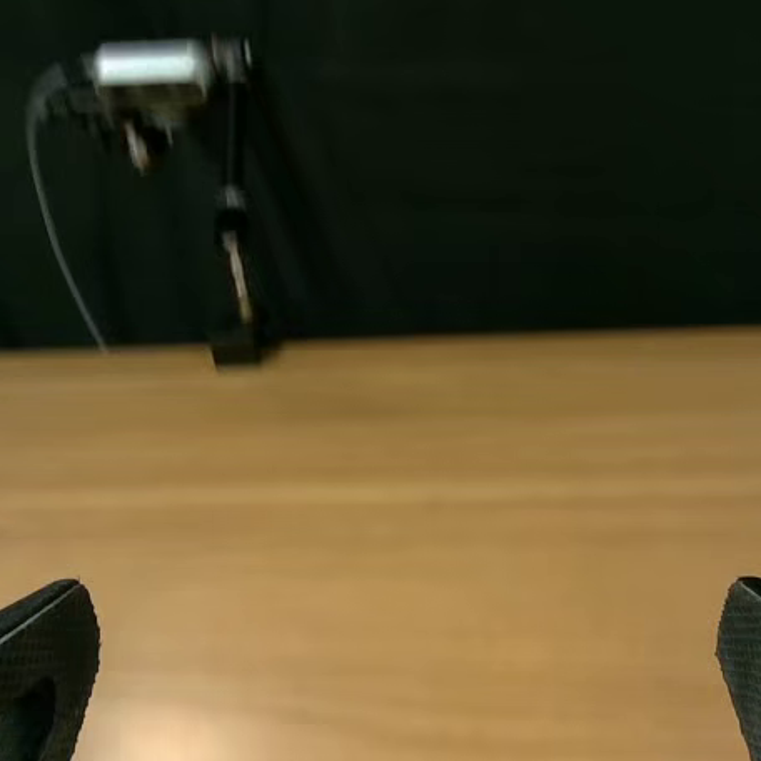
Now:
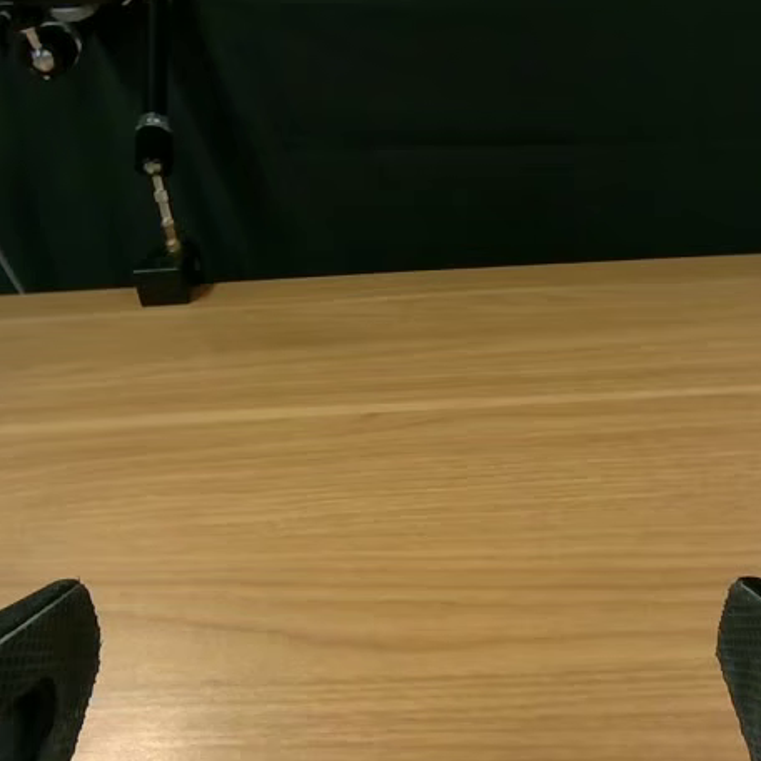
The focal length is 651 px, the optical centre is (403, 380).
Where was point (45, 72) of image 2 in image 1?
[142, 169]
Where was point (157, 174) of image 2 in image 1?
[234, 251]
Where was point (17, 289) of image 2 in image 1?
[98, 342]
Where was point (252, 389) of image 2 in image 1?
[322, 466]
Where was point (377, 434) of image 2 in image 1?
[440, 521]
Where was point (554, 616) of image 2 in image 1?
[608, 726]
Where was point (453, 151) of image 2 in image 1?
[512, 220]
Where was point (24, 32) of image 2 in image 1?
[124, 134]
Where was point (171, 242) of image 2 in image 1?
[244, 312]
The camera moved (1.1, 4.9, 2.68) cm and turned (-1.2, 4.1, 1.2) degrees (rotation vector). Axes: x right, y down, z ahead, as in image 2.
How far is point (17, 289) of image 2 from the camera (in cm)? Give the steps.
Same point in image 1: (98, 342)
Lens distortion: small
Corrected for the turn = (98, 342) rotated by (1.2, -4.1, -1.2) degrees = (38, 334)
Shift in y = 334 - 289 = 45 px
Pixels from centre = 334 - 380 = -46 px
Depth = (focal length · move down - pixels from centre · move ahead) / shift = (651 · 4.9 - (-46) · 2.68) / 45 = (3189.9 - (-123.28)) / 45 = 3313.18 / 45 = 73.6 cm
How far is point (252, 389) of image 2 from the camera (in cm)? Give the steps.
Same point in image 1: (322, 466)
Lens distortion: small
Corrected for the turn = (322, 466) rotated by (1.2, -4.1, -1.2) degrees = (276, 455)
Shift in y = 455 - 389 = 66 px
Pixels from centre = 455 - 380 = 75 px
Depth = (focal length · move down - pixels from centre · move ahead) / shift = (651 · 4.9 - 75 · 2.68) / 66 = (3189.9 - 201) / 66 = 2988.9 / 66 = 45.3 cm
